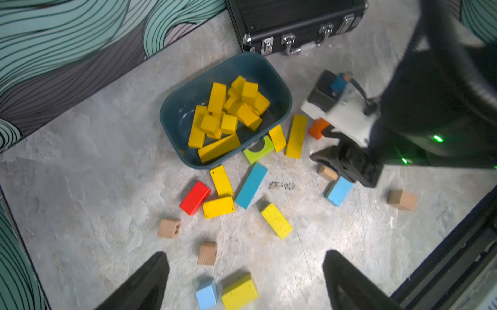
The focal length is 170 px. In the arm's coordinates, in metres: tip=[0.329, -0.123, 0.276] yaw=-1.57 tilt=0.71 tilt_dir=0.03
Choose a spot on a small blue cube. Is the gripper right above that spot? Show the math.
Small blue cube: pixel (206, 293)
Spot straight below the gripper: (248, 215)
Gap right in the picture ≈ -0.073 m
Gap up in the picture ≈ -0.117 m
Picture right, in the arm's axes = (cos(yaw), sin(yaw)) = (cos(-1.57), sin(-1.57)) = (0.001, -1.000)
Picture up, in the arm's axes = (-sin(yaw), cos(yaw)) = (1.000, 0.001)
Move = gap right * picture right + gap up * picture up = -0.073 * (0.001, -1.000) + (-0.117) * (1.000, 0.001) = (-0.117, 0.073) m
New position = tip + move = (0.329, -0.123) + (-0.117, 0.073) = (0.212, -0.050) m
Distance to move = sqrt((-0.117)^2 + 0.073^2) = 0.138 m
Lined up (within 0.02 m)? 0.138 >= 0.02, so no
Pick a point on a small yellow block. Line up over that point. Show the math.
Small yellow block: pixel (220, 207)
Spot straight below the gripper: (248, 215)
Gap right in the picture ≈ -0.054 m
Gap up in the picture ≈ 0.016 m
Picture right, in the arm's axes = (cos(yaw), sin(yaw)) = (cos(-1.57), sin(-1.57)) = (0.001, -1.000)
Picture up, in the arm's axes = (-sin(yaw), cos(yaw)) = (1.000, 0.001)
Move = gap right * picture right + gap up * picture up = -0.054 * (0.001, -1.000) + 0.016 * (1.000, 0.001) = (0.016, 0.054) m
New position = tip + move = (0.329, -0.123) + (0.016, 0.054) = (0.345, -0.069) m
Distance to move = sqrt(0.016^2 + 0.054^2) = 0.056 m
Lined up before moving (within 0.02 m)? 0.056 >= 0.02, so no
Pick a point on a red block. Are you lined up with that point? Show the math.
Red block: pixel (199, 193)
Spot straight below the gripper: (248, 215)
Gap right in the picture ≈ -0.094 m
Gap up in the picture ≈ 0.041 m
Picture right, in the arm's axes = (cos(yaw), sin(yaw)) = (cos(-1.57), sin(-1.57)) = (0.001, -1.000)
Picture up, in the arm's axes = (-sin(yaw), cos(yaw)) = (1.000, 0.001)
Move = gap right * picture right + gap up * picture up = -0.094 * (0.001, -1.000) + 0.041 * (1.000, 0.001) = (0.041, 0.094) m
New position = tip + move = (0.329, -0.123) + (0.041, 0.094) = (0.370, -0.029) m
Distance to move = sqrt(0.041^2 + 0.094^2) = 0.103 m
Lined up (within 0.02 m)? 0.103 >= 0.02, so no
